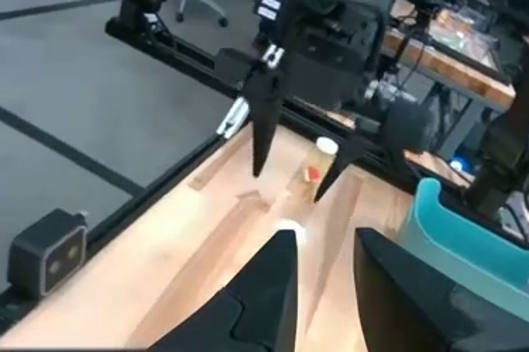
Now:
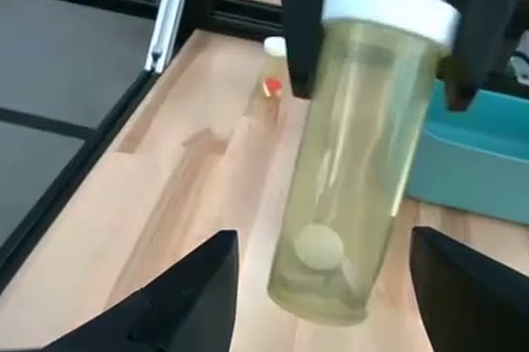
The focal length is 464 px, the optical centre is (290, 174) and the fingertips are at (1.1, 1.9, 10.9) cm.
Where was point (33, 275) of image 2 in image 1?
[113, 254]
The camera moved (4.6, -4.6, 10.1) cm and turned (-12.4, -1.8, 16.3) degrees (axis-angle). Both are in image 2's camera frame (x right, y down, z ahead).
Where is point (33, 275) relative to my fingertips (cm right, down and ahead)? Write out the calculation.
Same point in image 1: (113, 254)
Lens distortion: small
Corrected for the turn = (113, 254) rotated by (12.4, 1.8, -16.3) degrees = (148, 197)
Disparity in x = 148 − 33 = 115 px
Pixels from centre = 148 − 290 = -142 px
Depth = (focal length × move right − pixels from centre × move ahead) ÷ disparity = (464 × 4.6 − (-142) × 10.1) ÷ 115 = (2134.4 − (-1434.2)) ÷ 115 = 3568.6 ÷ 115 = 31.0 cm
Right of the camera ≈ -17.4 cm
Down from the camera ≈ 6.8 cm
Offset = (right, down, depth) − fingertips = (-17.4, 6.8, 31.0) − (1.1, 1.9, 10.9) = (-18.5, 4.9, 20.1) cm
Between the fingers? no
